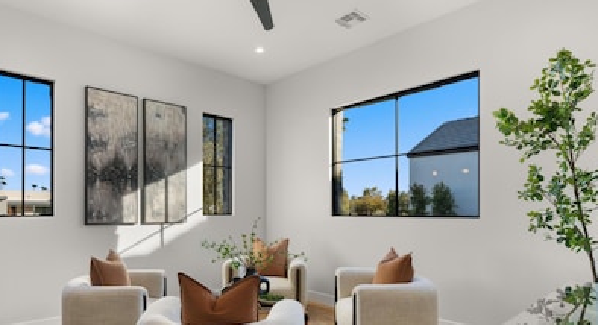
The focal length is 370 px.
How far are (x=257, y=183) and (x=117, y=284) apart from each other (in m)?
2.83

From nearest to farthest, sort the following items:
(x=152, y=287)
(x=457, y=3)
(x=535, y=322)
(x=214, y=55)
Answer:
(x=535, y=322) → (x=152, y=287) → (x=457, y=3) → (x=214, y=55)

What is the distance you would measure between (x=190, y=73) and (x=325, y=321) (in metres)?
3.34

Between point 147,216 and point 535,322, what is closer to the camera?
point 535,322

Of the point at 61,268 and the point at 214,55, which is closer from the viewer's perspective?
the point at 61,268

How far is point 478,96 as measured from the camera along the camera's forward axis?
3695 millimetres

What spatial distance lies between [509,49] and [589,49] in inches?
21.1

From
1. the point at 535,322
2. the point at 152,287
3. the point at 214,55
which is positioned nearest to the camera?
the point at 535,322

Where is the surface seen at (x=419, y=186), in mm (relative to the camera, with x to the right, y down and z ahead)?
(1211, 268, 4048)

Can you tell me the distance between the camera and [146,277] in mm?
3193

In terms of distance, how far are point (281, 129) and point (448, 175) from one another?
2325mm

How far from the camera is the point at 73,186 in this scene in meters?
3.50

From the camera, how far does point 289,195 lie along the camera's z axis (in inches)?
203

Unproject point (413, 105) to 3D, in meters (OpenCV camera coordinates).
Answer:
(1.16, -0.57, 4.19)

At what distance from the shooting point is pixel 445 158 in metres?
3.91

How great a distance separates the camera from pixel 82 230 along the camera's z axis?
3527 millimetres

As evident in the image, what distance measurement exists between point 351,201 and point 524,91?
6.52 ft

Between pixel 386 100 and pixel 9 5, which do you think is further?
pixel 386 100

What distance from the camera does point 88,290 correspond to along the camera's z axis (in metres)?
2.49

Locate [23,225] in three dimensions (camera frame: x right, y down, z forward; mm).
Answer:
(-2588, 585, 3140)

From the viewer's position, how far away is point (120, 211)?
3.78m

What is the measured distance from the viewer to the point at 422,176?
4041 mm

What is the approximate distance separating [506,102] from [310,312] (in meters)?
2.80
